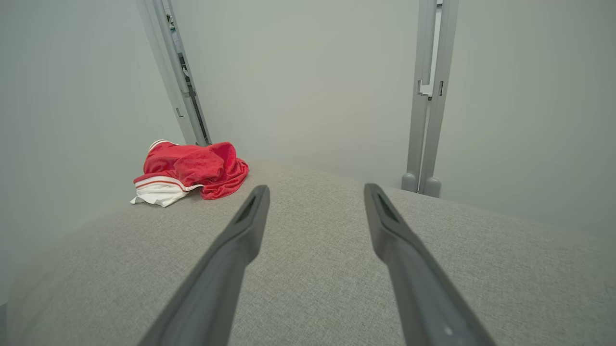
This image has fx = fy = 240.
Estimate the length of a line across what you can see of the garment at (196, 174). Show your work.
Physical size ≈ 21.9 cm
Opposite edges: (144, 172), (246, 176)
Apparent size = sqrt((246 - 144)^2 + (176 - 172)^2) = 102 px
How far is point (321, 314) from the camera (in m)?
0.223
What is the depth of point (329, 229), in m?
0.328
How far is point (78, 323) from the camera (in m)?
0.256
